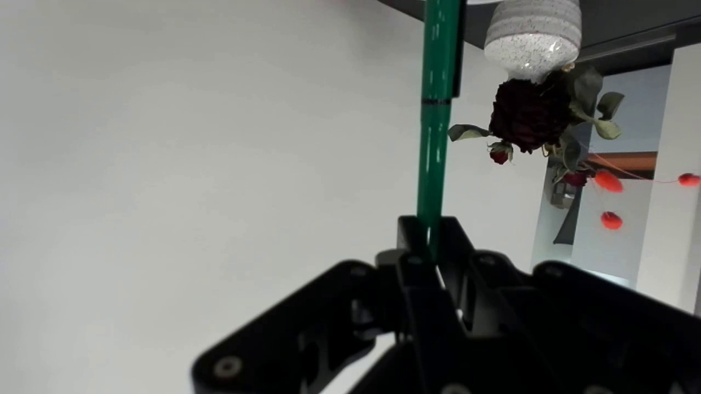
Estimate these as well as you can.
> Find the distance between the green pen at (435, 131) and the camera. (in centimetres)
14.4 cm
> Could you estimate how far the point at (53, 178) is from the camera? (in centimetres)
38.1 cm
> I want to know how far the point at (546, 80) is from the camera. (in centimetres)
34.0 cm
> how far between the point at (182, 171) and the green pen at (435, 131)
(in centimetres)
35.9 cm
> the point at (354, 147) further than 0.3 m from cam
Yes
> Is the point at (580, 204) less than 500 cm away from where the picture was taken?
Yes
